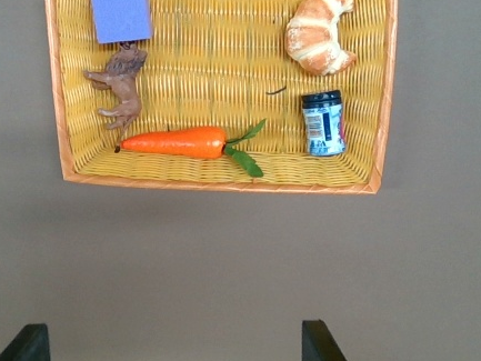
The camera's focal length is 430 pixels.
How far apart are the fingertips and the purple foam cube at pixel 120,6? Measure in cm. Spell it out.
forty-one centimetres
